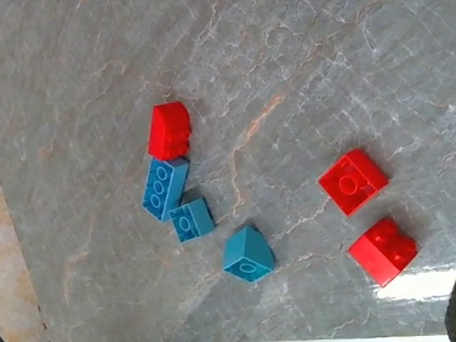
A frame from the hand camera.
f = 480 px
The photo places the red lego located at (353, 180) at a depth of 12.3 inches.
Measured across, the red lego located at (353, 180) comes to 1.4 inches.
